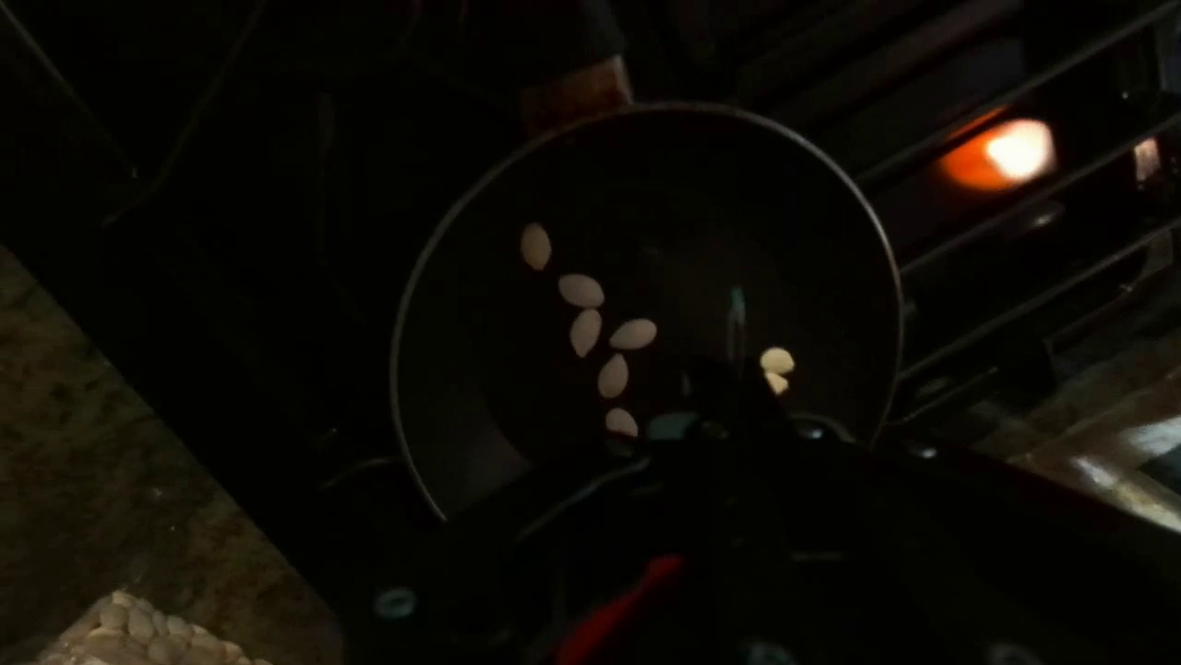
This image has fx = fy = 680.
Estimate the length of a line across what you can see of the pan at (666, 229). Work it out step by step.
Physical size ~ 18.0 cm
Edge pixels: (399, 311), (879, 226)
Apparent size = sqrt((879 - 399)**2 + (311 - 226)**2) = 487 px
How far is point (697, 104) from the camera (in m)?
0.23
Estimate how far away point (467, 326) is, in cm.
27.2
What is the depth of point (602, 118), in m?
0.23
